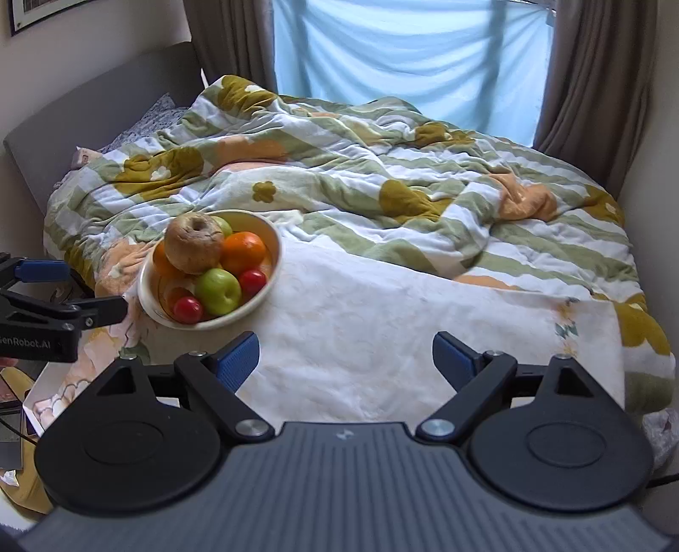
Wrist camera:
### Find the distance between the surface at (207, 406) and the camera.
6.4 cm

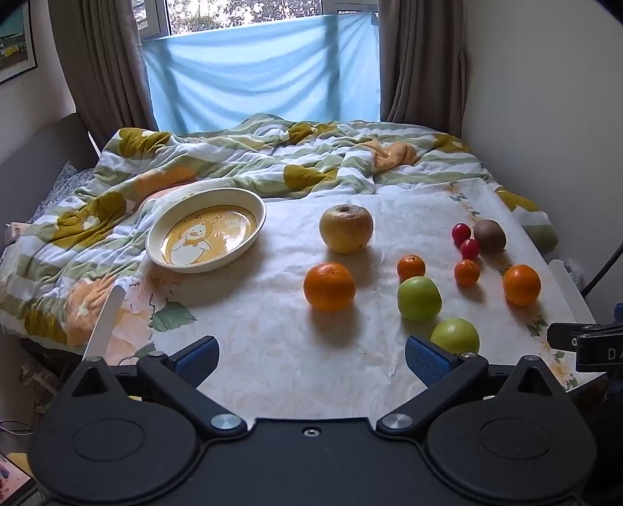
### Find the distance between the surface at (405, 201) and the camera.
47.2 cm

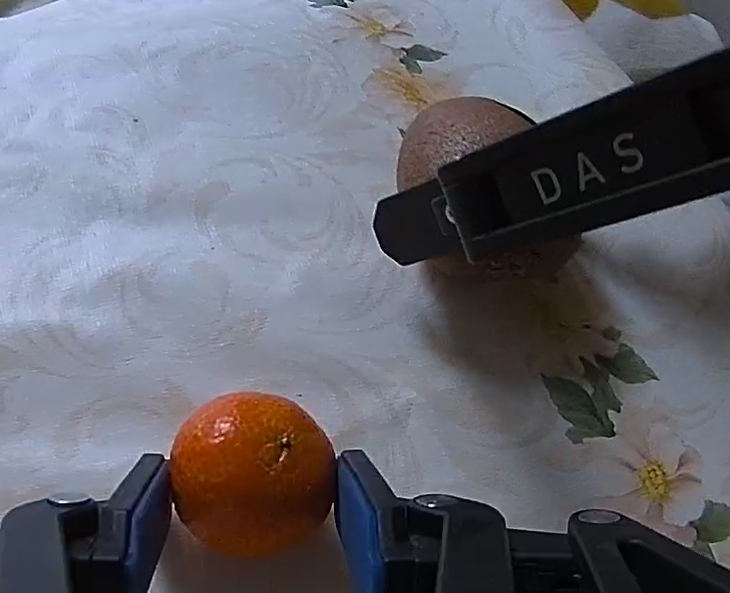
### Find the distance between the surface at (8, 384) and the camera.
16.6 cm

